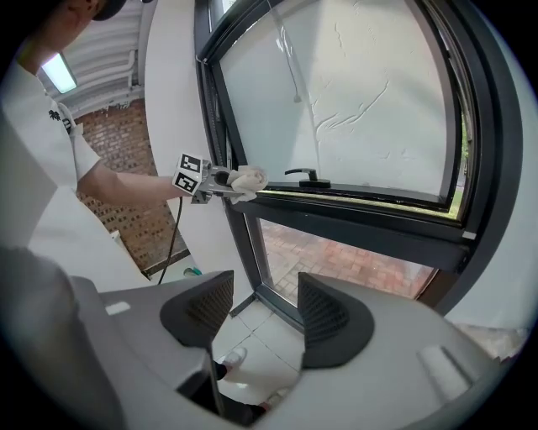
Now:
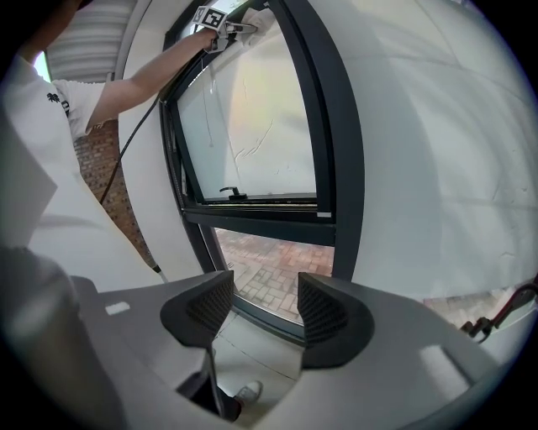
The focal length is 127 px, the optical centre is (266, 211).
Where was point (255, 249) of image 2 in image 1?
[293, 239]
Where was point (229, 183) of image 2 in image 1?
[303, 163]
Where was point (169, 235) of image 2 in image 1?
[208, 225]
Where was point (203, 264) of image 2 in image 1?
[244, 258]
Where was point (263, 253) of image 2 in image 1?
[301, 244]
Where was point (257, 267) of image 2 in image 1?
[295, 260]
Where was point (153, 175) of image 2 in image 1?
[189, 149]
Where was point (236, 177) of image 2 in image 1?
[314, 156]
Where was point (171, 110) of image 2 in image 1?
[212, 70]
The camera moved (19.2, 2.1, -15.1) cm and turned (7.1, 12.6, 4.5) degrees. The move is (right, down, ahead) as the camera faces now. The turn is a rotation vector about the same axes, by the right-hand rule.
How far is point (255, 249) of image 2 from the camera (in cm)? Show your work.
Match in image 1: (293, 239)
Lens distortion: small
Corrected for the turn = (293, 239) rotated by (-7.1, -12.6, -4.5) degrees = (268, 254)
Parallax in x = 268 - 255 = 13 px
Pixels from centre = 268 - 266 = 2 px
Depth = (focal length × move right - pixels from centre × move ahead) / parallax = (127 × 19.2 - 2 × (-15.1)) / 13 = (2438.4 - (-30.2)) / 13 = 2468.6 / 13 = 189.9 cm
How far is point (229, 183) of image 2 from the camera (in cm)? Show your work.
Match in image 1: (303, 163)
Lens distortion: small
Corrected for the turn = (303, 163) rotated by (-7.1, -12.6, -4.5) degrees = (270, 180)
Parallax in x = 270 - 229 = 41 px
Pixels from centre = 270 - 266 = 4 px
Depth = (focal length × move right - pixels from centre × move ahead) / parallax = (127 × 19.2 - 4 × (-15.1)) / 41 = (2438.4 - (-60.4)) / 41 = 2498.8 / 41 = 60.9 cm
